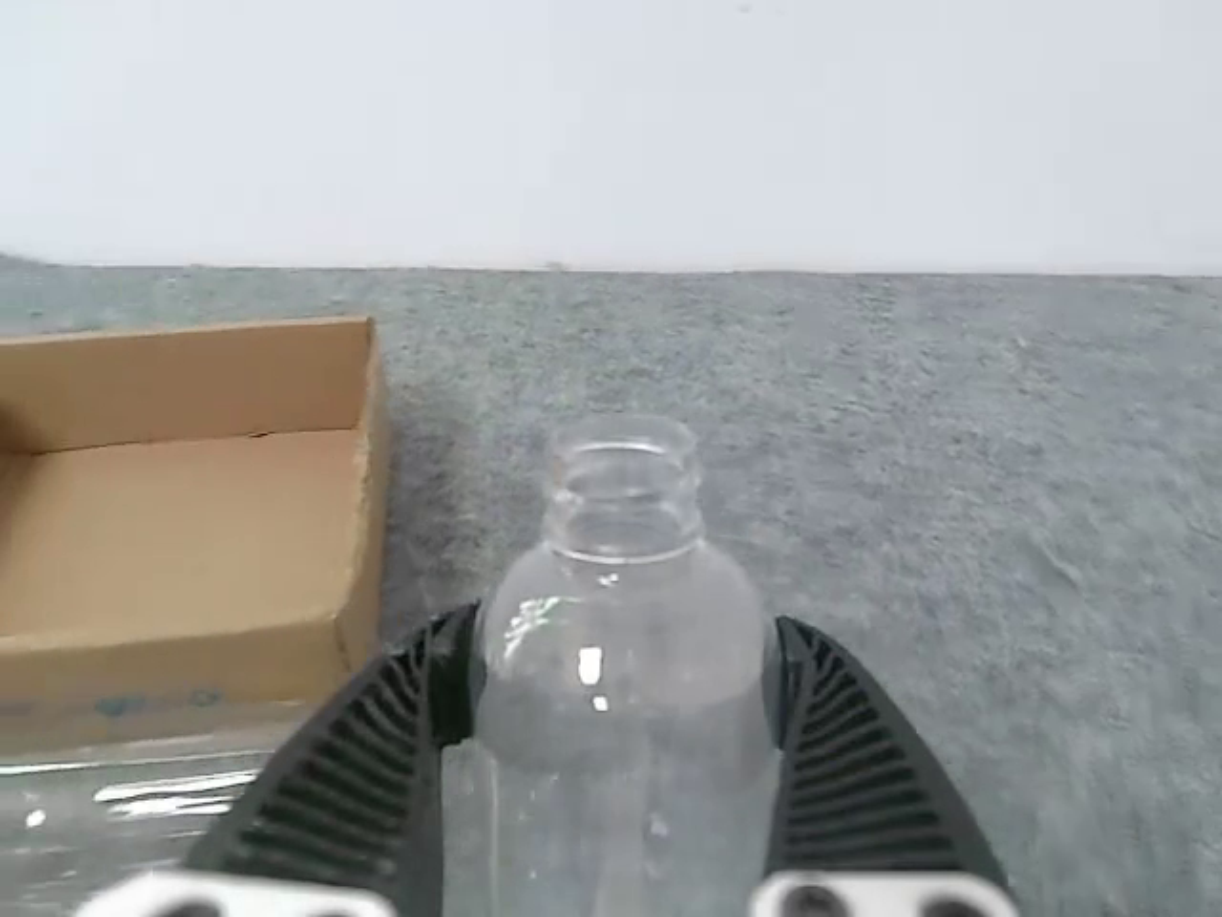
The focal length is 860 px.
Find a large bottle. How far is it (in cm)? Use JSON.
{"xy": [625, 682], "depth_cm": 11.0}
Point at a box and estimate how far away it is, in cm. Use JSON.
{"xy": [193, 476], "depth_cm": 34.0}
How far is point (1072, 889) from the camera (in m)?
0.224
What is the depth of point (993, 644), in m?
0.285
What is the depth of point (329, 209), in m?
0.462
